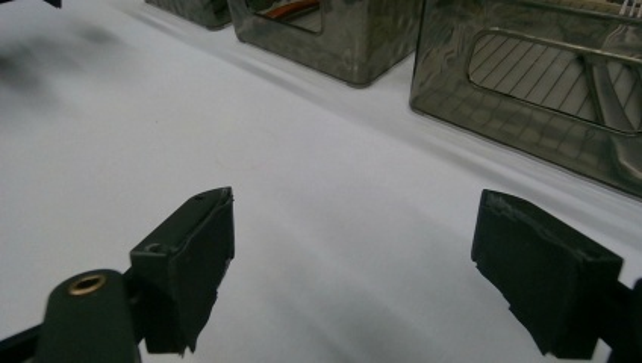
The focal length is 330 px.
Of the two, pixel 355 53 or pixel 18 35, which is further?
pixel 18 35

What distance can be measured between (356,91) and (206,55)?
14.7cm

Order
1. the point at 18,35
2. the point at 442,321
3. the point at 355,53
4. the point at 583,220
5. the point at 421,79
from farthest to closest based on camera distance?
1. the point at 18,35
2. the point at 355,53
3. the point at 421,79
4. the point at 583,220
5. the point at 442,321

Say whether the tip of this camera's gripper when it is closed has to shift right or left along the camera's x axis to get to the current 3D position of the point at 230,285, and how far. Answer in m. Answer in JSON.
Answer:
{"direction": "left", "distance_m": 0.047}

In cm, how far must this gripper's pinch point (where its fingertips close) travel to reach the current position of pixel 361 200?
5.6

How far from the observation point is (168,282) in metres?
0.06

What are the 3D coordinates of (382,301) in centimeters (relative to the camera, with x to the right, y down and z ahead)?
(2.5, 4.8, 13.1)

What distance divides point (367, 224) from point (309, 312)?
4.9 cm

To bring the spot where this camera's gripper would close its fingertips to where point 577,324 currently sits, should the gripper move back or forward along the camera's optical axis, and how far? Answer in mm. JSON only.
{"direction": "back", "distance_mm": 46}

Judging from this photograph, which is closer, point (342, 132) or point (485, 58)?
point (342, 132)

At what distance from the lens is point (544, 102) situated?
21.4 cm

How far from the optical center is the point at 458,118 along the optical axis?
0.20 metres

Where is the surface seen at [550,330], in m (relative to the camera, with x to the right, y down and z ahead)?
(0.049, 0.032, 0.070)

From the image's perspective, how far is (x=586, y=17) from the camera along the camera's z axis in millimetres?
131

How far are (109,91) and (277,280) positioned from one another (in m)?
0.22

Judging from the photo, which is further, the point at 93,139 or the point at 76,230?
the point at 93,139

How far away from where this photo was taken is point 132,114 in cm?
23.6

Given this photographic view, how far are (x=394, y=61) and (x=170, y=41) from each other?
8.53 inches

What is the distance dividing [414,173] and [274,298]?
0.316 feet

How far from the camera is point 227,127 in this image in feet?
0.71

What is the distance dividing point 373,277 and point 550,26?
13.2cm

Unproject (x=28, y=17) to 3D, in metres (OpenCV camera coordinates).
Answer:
(-0.345, -0.194, 0.387)

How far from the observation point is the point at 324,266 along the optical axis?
0.470ft

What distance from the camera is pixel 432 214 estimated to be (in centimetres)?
15.7

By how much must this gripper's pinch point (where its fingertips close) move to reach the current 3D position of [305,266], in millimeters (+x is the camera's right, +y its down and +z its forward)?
(-16, 31, 32)

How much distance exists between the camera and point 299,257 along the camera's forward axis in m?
0.15

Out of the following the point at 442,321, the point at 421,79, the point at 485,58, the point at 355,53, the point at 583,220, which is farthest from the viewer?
the point at 485,58
